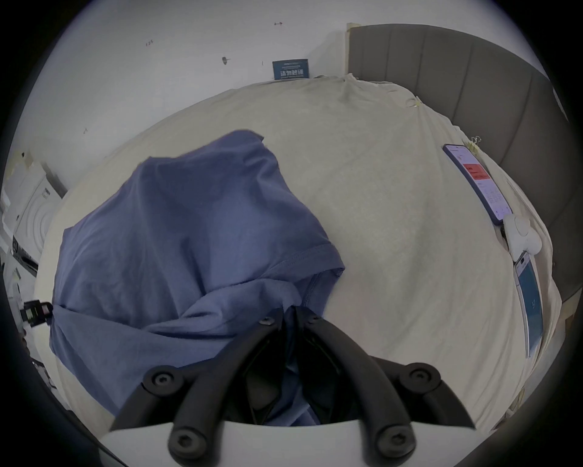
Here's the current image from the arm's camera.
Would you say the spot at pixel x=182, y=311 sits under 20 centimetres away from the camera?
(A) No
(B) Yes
(B)
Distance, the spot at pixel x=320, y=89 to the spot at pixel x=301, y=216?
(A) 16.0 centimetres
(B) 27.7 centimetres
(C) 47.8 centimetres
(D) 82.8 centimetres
(C)
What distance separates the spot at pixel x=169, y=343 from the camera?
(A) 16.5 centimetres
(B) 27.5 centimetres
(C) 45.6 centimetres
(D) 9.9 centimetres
(D)
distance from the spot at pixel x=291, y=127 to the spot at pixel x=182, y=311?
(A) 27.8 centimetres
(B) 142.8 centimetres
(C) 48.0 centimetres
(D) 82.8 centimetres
(A)
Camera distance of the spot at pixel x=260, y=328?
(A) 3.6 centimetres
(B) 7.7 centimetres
(B)
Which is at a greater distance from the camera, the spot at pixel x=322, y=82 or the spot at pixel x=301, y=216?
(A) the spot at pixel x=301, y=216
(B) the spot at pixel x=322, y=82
(B)
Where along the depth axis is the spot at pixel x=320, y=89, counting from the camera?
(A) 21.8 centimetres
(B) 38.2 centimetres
(B)
